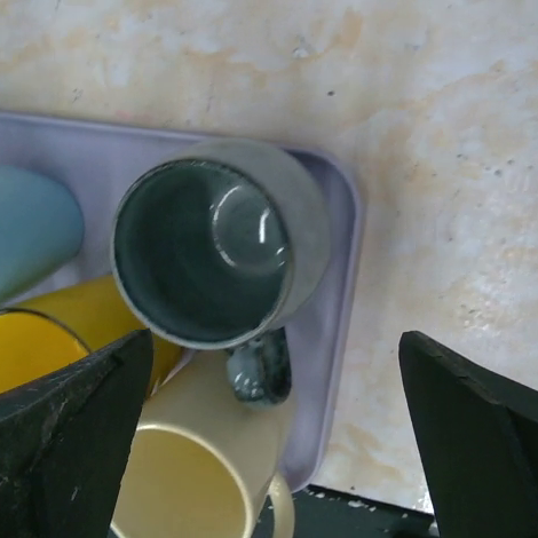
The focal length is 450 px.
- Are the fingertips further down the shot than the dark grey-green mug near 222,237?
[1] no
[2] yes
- 2
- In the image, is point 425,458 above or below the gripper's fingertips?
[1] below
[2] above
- 1
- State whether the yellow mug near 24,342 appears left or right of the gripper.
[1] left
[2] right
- 1
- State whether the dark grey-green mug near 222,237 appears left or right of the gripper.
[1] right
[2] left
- 2
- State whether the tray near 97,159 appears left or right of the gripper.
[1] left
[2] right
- 1
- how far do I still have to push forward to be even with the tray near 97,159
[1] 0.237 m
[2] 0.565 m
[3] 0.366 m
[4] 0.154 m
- 4
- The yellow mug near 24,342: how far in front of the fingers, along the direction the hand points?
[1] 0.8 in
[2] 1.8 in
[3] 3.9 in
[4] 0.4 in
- 2
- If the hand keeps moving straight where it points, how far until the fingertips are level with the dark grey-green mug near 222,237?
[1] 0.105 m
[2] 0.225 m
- 1
